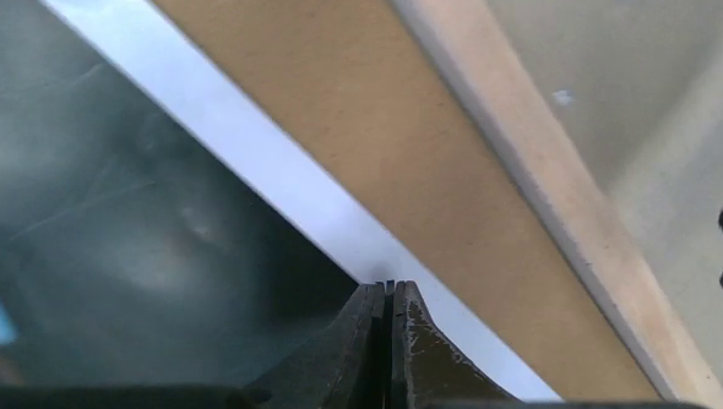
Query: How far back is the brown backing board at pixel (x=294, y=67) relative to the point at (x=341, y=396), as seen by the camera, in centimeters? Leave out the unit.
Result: 6.7
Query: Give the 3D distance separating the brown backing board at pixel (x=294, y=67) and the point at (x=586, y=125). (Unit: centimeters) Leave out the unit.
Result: 9.0
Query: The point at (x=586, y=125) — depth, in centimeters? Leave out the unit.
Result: 15.8
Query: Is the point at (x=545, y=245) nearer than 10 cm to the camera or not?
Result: No
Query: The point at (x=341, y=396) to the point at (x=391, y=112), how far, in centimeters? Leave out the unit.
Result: 9.1
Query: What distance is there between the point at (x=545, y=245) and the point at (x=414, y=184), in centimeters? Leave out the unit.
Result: 4.8
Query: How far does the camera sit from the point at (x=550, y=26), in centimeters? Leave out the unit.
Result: 14.9
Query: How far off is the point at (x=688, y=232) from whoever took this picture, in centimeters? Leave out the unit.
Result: 17.1
